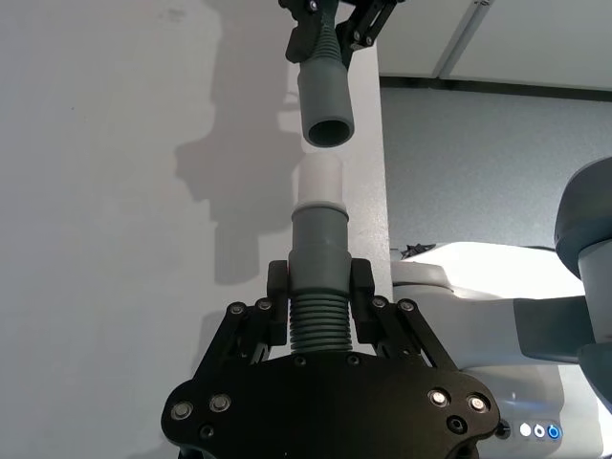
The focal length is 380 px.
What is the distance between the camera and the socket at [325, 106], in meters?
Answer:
about 0.19 meters
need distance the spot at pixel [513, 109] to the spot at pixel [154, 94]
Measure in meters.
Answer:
about 1.34 meters
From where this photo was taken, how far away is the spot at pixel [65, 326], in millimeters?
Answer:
about 227 millimeters
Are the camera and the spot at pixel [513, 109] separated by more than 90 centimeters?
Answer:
yes
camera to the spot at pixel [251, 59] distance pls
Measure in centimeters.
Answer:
about 37 centimeters
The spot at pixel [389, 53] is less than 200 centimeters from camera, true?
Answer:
yes
